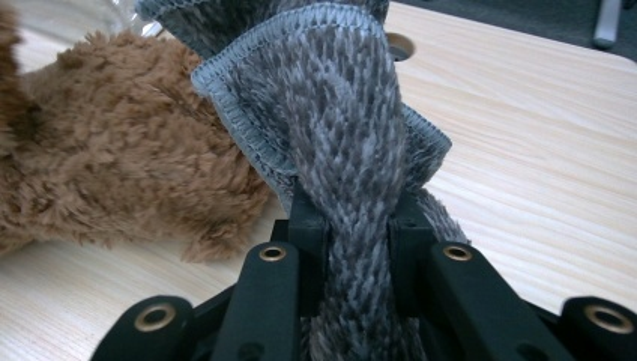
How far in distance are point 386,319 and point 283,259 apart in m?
0.03

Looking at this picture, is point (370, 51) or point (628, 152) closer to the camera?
point (370, 51)

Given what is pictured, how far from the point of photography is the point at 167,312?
58mm

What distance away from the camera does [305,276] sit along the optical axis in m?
0.08

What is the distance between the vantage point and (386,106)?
8.0 centimetres

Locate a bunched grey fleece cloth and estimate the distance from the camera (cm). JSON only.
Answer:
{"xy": [353, 119], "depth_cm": 7.9}

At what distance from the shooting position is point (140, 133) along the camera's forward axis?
0.618 feet

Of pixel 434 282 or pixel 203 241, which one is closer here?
pixel 434 282

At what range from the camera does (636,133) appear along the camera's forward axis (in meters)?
0.29

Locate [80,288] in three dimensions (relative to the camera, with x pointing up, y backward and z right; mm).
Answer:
(-74, -222, -163)

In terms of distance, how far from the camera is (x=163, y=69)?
0.651 ft

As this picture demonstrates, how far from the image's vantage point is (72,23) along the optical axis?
1.245 feet

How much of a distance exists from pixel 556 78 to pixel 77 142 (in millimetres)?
417

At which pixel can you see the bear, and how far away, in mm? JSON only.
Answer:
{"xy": [113, 151], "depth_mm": 185}

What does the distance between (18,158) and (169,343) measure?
0.655ft

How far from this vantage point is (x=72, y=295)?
0.22 metres

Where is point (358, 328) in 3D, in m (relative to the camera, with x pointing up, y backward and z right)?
(-0.034, -0.075, 0.009)

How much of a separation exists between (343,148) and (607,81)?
1.285 ft

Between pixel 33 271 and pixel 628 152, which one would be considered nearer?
pixel 33 271
